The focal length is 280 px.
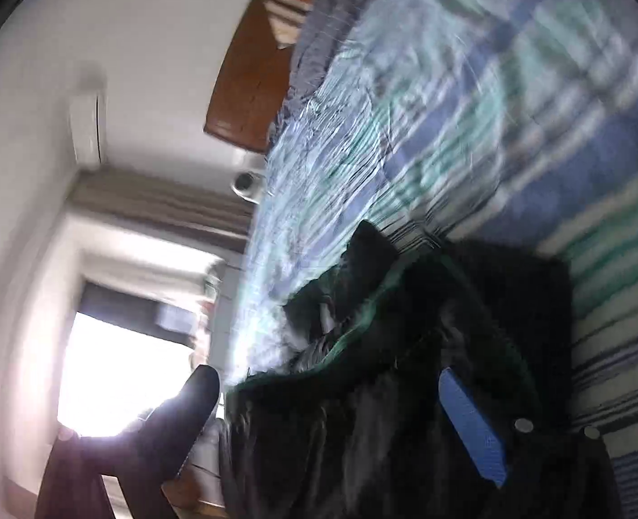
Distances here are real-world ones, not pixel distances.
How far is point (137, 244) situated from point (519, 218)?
8.943 ft

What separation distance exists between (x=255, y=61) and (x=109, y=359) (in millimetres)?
2962

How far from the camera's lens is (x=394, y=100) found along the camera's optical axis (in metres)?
0.413

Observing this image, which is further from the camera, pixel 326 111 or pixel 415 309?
pixel 326 111

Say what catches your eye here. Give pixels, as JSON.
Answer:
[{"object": "air conditioner", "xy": [89, 127]}, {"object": "bright window", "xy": [121, 370]}]

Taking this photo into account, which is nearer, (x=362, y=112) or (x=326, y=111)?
(x=362, y=112)

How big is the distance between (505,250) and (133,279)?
3.062 meters

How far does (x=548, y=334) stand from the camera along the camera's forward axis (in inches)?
4.90

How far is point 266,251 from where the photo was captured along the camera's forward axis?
93.3 centimetres

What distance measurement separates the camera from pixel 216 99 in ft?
5.117

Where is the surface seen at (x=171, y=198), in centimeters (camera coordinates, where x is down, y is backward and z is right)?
(-57.4, -220.0, -132.9)

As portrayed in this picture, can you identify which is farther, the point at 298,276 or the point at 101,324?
the point at 101,324

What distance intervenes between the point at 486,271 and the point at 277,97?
1744 mm

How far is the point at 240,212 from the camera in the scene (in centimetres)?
244.4

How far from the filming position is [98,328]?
87.33 inches

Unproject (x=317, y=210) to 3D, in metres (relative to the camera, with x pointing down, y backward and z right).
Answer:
(-0.108, -0.610, -0.004)

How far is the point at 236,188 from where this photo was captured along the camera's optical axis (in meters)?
2.142

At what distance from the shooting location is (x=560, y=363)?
0.110 metres
